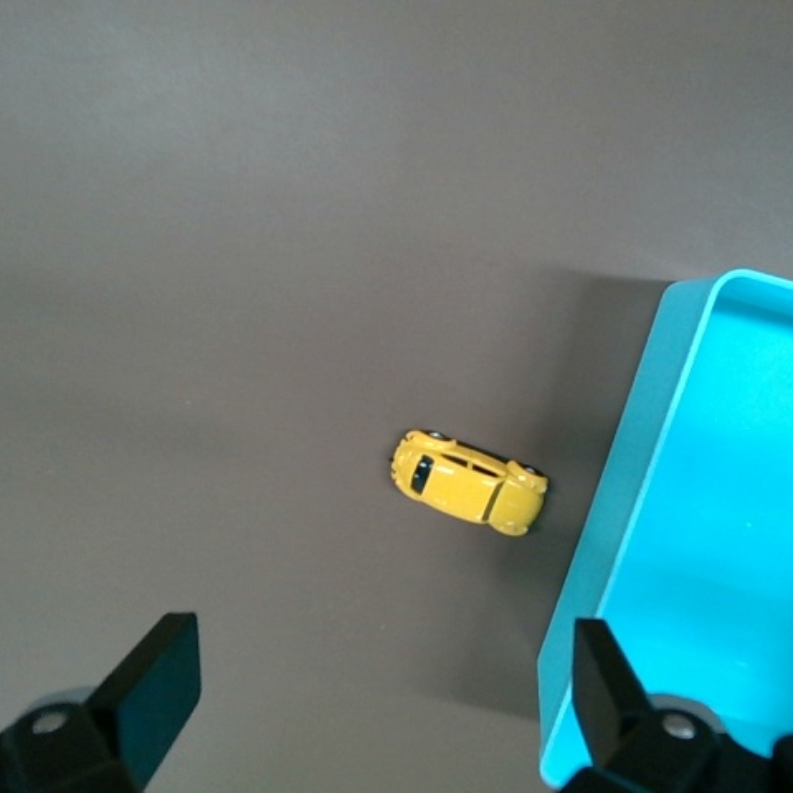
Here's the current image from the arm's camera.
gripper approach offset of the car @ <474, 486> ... 25 cm
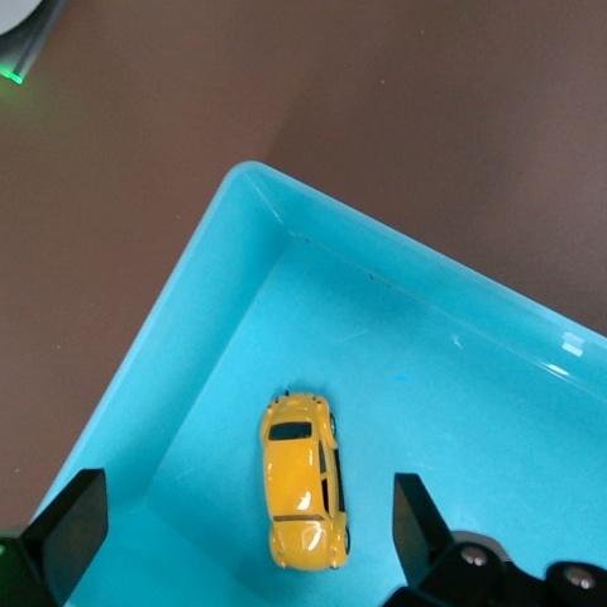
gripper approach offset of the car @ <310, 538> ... 11 cm
